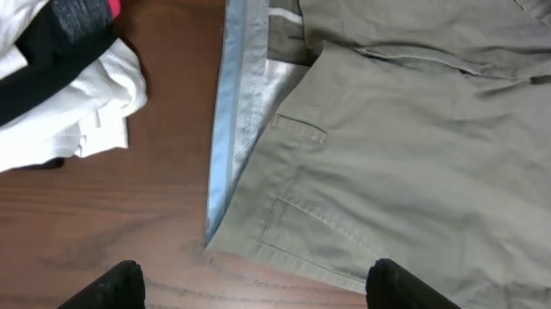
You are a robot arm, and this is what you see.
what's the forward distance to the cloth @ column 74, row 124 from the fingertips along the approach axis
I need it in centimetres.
Roughly 20.1 cm.
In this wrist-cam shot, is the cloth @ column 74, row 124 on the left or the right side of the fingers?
Confirmed: left.
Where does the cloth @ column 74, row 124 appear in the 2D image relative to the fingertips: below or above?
The cloth @ column 74, row 124 appears above the fingertips in the 2D image.
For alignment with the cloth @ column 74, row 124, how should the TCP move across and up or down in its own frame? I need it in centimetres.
It's 14.3 cm to the left and 4.2 cm down in the gripper's frame.
